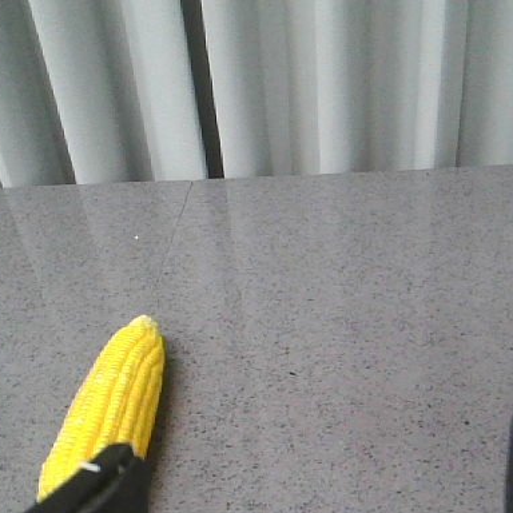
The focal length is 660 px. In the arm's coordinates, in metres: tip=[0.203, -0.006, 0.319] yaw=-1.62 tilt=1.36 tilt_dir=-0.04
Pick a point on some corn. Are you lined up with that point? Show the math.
Corn: at (112, 410)
Spot straight below the gripper: below the image
Error right in the image ~ -0.134 m
Error up in the image ~ 0.206 m
Image right, in the arm's axes = (cos(yaw), sin(yaw)) = (cos(-1.62), sin(-1.62)) = (-0.049, -0.999)
Image up, in the arm's axes = (-sin(yaw), cos(yaw)) = (0.999, -0.049)
Move = error right * image right + error up * image up = -0.134 * (-0.049, -0.999) + 0.206 * (0.999, -0.049) = (0.212, 0.124) m
Goal = tip + move = (0.203, -0.006) + (0.212, 0.124) = (0.415, 0.118) m
Length of the move = sqrt(0.212**2 + 0.124**2) = 0.246 m
Lined up (within 0.02 m)? 0.246 >= 0.02, so no
